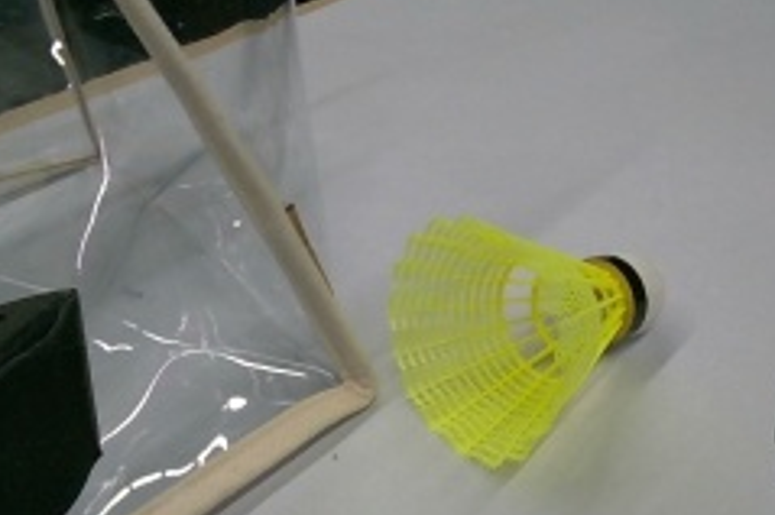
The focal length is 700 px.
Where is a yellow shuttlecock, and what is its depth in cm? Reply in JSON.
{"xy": [510, 312], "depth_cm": 22.9}
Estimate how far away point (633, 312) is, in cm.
20.6
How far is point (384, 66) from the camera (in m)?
0.423
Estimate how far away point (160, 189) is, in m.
0.322
